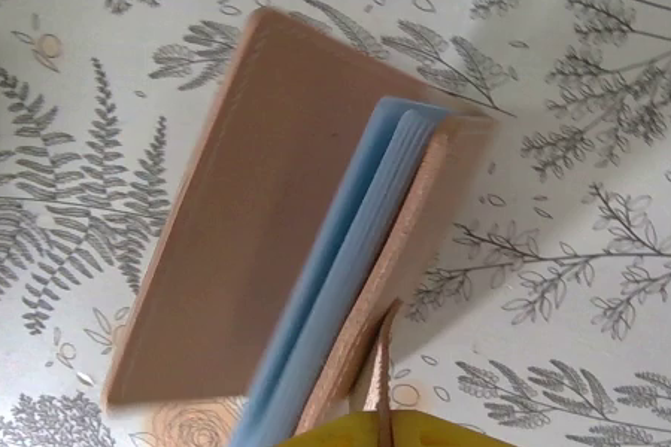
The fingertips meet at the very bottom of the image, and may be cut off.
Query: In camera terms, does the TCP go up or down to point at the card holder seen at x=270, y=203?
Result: The answer is up.
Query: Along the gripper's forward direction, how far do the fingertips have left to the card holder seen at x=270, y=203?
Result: Roughly 4.7 centimetres ahead of the tips.
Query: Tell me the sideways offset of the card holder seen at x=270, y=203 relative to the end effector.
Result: For the card holder seen at x=270, y=203: 2.4 centimetres left.
